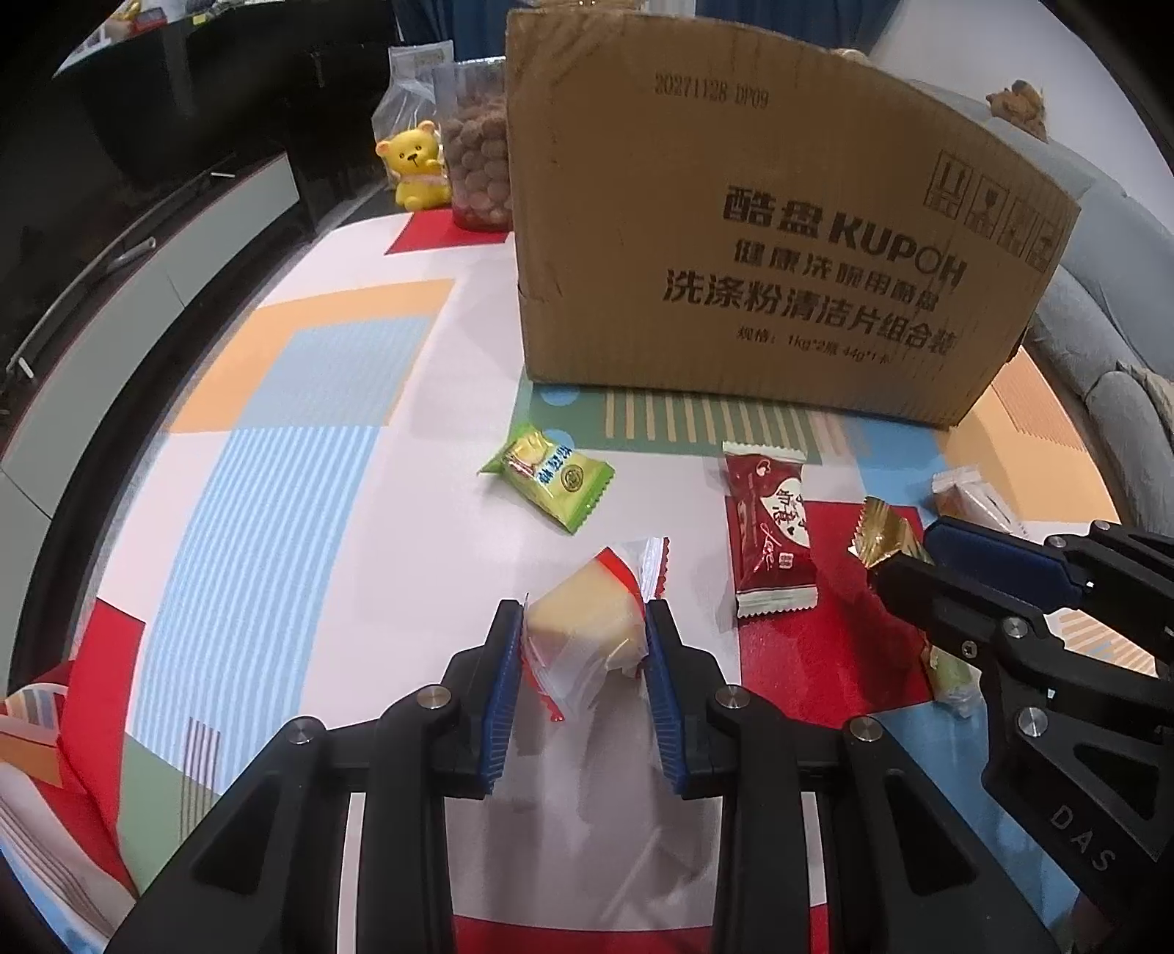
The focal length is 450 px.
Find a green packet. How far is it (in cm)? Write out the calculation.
Pixel: (552, 475)
Opposite edges: (505, 442), (596, 502)
Apparent size = √((596 - 505)² + (502 - 442)²) = 109 px
Real size ≈ 3.9 cm
Depth = focal length × real size / apparent size = 450 × 3.9 / 109 = 16.1 cm
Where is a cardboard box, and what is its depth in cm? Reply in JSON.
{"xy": [739, 210], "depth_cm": 11.4}
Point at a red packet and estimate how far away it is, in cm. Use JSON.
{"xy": [772, 561], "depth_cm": 13.1}
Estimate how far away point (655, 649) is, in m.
0.10
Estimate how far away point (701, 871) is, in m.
0.10
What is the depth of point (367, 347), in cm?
21.8
